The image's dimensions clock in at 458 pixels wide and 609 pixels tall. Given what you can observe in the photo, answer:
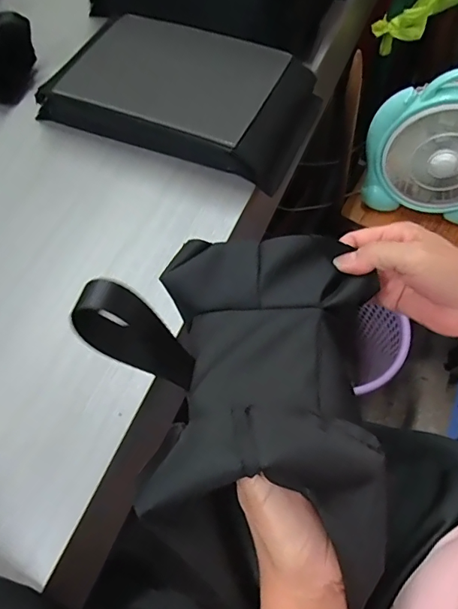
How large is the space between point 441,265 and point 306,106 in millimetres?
284

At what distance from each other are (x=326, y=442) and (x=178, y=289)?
0.529 ft

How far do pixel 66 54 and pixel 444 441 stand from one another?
2.319ft

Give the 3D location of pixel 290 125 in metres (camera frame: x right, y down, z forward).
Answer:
(0.067, -0.195, 0.505)

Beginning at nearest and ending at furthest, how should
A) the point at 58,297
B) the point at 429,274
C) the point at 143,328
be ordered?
1. the point at 143,328
2. the point at 429,274
3. the point at 58,297

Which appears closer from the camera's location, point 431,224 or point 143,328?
point 143,328

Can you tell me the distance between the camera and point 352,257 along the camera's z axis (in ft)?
1.163

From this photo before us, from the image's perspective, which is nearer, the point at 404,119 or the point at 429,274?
the point at 429,274

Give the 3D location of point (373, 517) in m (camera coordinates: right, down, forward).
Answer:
(0.078, 0.115, 0.253)

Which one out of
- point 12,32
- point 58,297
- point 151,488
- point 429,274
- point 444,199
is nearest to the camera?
point 151,488

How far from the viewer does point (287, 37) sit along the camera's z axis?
53.0cm

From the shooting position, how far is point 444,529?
39.0 centimetres

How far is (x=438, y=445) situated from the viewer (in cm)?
47.0

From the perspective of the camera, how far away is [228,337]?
0.323 metres

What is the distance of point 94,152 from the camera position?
0.537 m

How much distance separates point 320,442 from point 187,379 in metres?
0.090

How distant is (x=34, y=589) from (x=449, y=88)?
0.758 metres

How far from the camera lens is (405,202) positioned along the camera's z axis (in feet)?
2.649

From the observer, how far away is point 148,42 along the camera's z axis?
51.8 cm

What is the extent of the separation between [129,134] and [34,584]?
1.391ft

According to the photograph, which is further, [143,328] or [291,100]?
[291,100]

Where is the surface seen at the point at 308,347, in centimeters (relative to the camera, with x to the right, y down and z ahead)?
(5.3, 2.9, 31.2)

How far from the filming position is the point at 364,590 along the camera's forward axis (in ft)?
0.867
